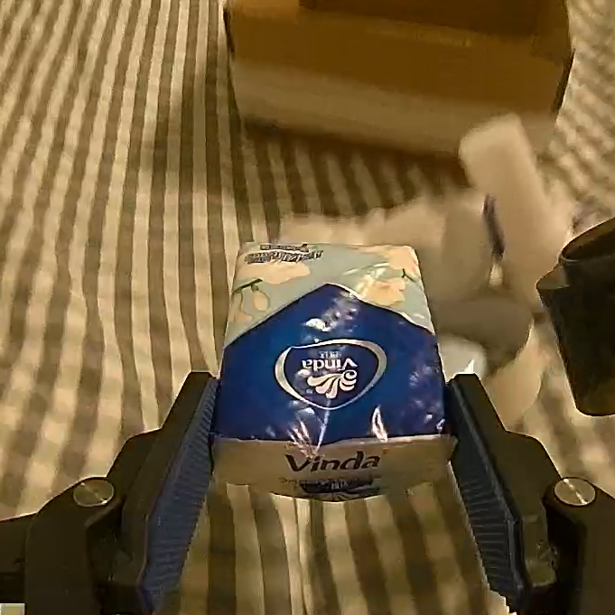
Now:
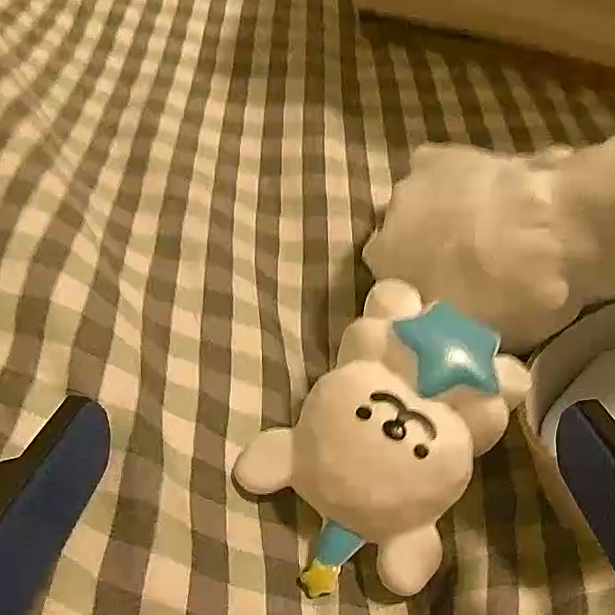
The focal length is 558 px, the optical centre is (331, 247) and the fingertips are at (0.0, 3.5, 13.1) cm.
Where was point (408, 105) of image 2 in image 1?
[280, 190]
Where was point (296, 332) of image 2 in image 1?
[211, 345]
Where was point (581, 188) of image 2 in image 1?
[386, 241]
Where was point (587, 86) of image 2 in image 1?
[415, 165]
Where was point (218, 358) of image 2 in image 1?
[163, 362]
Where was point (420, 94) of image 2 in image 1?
[289, 182]
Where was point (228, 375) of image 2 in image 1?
[170, 371]
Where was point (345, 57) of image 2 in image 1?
[234, 154]
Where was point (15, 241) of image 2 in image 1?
[36, 293]
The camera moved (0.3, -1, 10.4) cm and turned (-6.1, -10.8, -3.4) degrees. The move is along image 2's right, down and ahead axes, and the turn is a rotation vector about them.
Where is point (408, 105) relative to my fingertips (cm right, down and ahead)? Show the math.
In image 1: (280, 190)
Lens distortion: too large to triangulate
Estimated depth ≈ 25.1 cm
Right of the camera ≈ 3.6 cm
Down from the camera ≈ -6.6 cm
Offset = (right, down, depth) − fingertips = (3.6, -6.6, 25.1) − (0.0, 3.5, 13.1) = (3.6, -10.1, 12.0) cm
Between the fingers? no
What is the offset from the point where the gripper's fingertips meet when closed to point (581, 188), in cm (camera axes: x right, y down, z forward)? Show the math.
In image 1: (386, 241)
Lens distortion: too large to triangulate
Estimated depth ≈ 14.5 cm
Right of the camera ≈ 7.0 cm
Down from the camera ≈ -1.7 cm
Offset = (right, down, depth) − fingertips = (7.0, -1.7, 14.5) − (0.0, 3.5, 13.1) = (7.0, -5.2, 1.4) cm
Between the fingers? no
